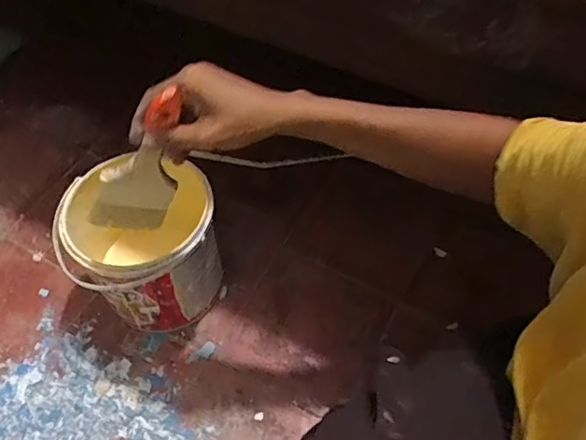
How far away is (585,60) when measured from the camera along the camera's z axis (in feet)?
1.48

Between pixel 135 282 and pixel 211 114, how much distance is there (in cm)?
25.8

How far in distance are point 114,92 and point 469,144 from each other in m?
0.76

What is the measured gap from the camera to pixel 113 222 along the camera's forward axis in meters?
0.54

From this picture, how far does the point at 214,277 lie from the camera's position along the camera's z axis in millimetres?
699

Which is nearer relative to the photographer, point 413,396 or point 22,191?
point 413,396

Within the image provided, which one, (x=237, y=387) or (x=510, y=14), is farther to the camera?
(x=237, y=387)

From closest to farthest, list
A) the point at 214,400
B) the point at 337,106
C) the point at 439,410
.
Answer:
the point at 439,410 < the point at 337,106 < the point at 214,400

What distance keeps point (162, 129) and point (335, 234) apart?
42.6 cm

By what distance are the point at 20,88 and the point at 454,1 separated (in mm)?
811

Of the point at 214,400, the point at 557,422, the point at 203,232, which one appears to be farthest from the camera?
the point at 214,400

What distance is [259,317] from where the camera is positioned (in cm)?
73.3

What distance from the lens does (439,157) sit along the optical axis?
1.458 ft

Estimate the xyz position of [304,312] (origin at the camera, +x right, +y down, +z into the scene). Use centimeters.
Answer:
(1.7, 13.2, 74.3)

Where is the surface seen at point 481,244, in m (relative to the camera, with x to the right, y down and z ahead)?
(0.285, 0.037, 0.784)

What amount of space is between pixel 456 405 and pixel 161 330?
46.6 cm

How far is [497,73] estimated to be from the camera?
19.75 inches

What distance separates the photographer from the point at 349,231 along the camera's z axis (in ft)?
2.68

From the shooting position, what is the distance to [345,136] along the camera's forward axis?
1.450ft

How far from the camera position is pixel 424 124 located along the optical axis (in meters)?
0.44

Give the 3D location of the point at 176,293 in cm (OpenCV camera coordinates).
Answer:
(-14.6, 9.3, 65.4)

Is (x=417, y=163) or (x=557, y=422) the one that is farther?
(x=417, y=163)

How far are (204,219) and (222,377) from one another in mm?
224
